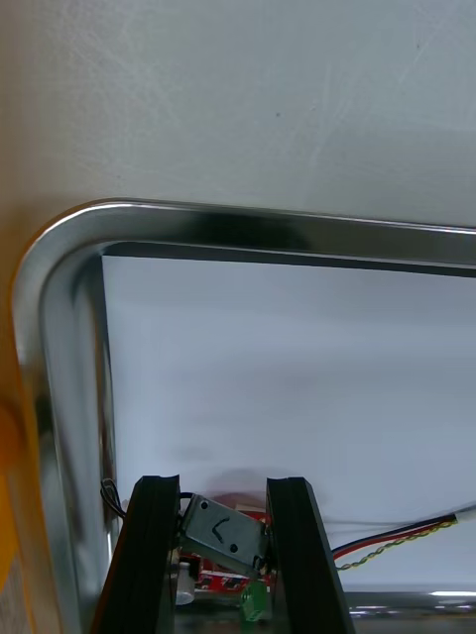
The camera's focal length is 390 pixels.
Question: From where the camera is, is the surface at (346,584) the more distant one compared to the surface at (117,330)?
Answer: Yes

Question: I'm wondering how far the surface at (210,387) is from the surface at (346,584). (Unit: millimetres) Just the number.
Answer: 171

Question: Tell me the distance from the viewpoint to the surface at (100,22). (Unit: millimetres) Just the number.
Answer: 117

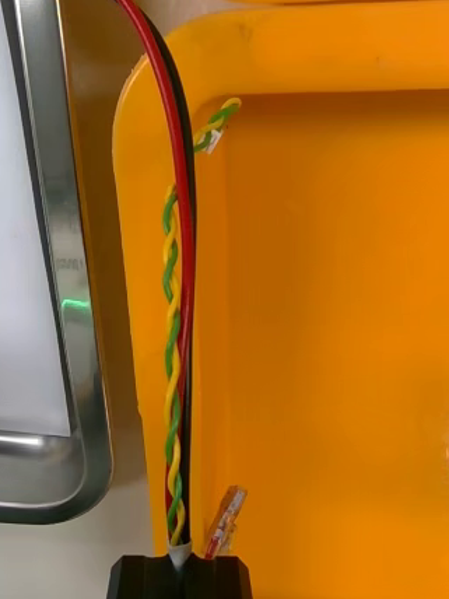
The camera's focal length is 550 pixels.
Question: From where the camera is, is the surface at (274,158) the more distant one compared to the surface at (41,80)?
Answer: Yes

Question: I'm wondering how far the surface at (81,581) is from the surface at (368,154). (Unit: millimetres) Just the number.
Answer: 246

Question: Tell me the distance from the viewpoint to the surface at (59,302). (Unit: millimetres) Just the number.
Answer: 176

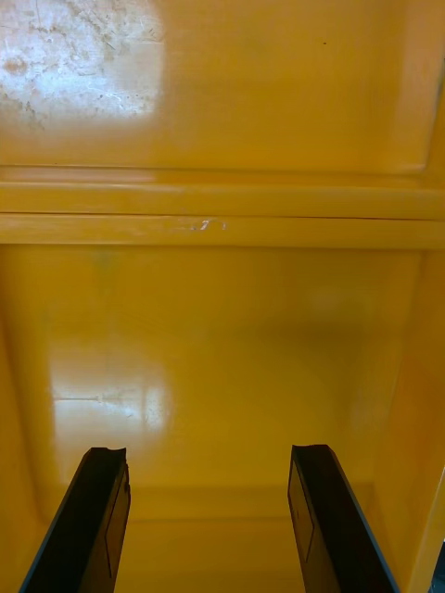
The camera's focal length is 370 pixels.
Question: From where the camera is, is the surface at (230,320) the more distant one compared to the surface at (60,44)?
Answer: Yes

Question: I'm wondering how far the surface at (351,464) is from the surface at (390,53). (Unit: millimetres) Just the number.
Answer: 311

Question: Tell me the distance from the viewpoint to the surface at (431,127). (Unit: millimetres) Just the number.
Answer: 227

